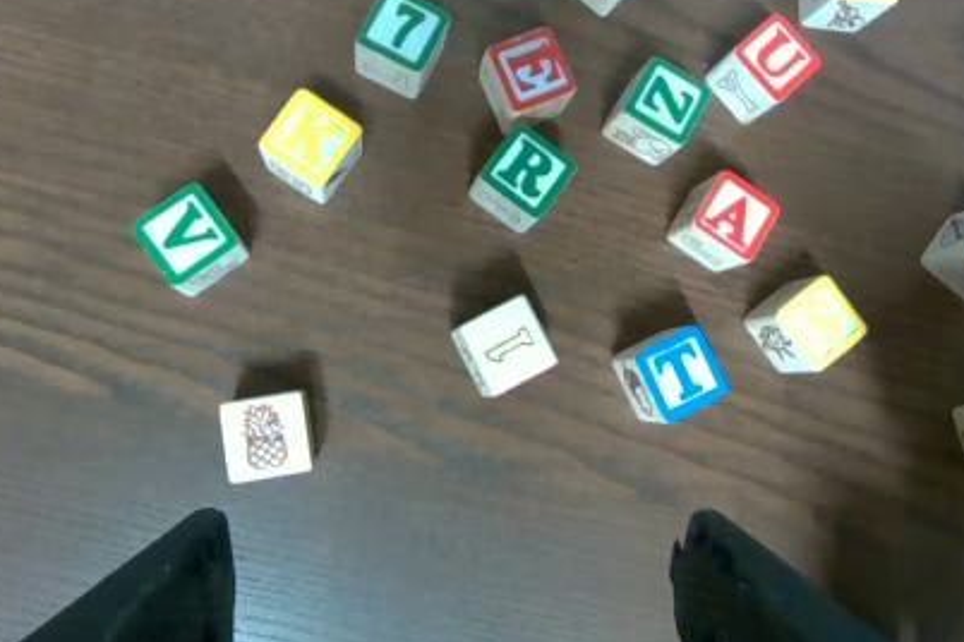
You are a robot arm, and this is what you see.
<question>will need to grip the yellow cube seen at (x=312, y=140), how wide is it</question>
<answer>The physical width of the yellow cube seen at (x=312, y=140) comes out to 35mm.</answer>
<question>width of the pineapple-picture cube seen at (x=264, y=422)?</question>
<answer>Measured across, the pineapple-picture cube seen at (x=264, y=422) comes to 32mm.</answer>
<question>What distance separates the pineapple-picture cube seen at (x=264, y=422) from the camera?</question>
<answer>Measured from the camera, the pineapple-picture cube seen at (x=264, y=422) is 287mm away.</answer>
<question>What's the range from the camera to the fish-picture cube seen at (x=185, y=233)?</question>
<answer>Measured from the camera, the fish-picture cube seen at (x=185, y=233) is 293mm away.</answer>
